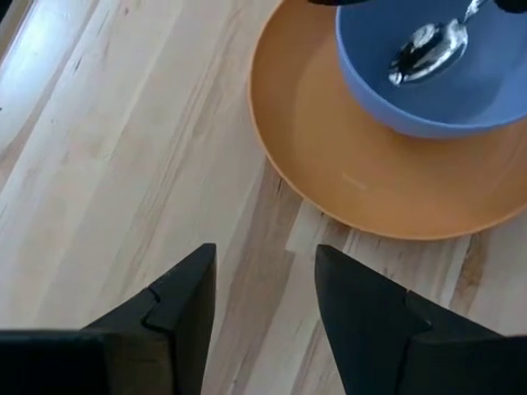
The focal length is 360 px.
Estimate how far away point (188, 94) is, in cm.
32.1
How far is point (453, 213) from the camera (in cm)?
26.8
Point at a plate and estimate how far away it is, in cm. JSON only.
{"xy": [411, 188], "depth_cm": 28.1}
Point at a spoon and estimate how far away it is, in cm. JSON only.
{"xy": [436, 47], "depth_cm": 27.2}
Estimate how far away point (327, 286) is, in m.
0.091
